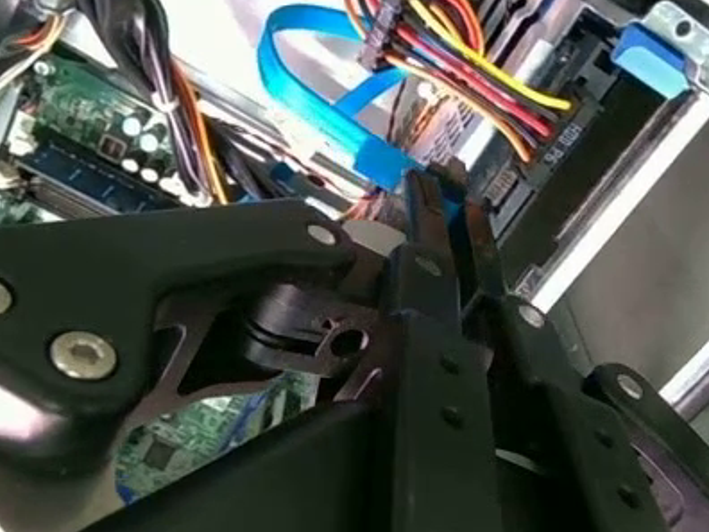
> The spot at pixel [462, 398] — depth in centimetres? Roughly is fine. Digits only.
9
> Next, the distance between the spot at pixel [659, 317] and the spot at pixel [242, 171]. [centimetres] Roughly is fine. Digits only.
16
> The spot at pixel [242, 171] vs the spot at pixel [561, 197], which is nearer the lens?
spot at pixel [561, 197]
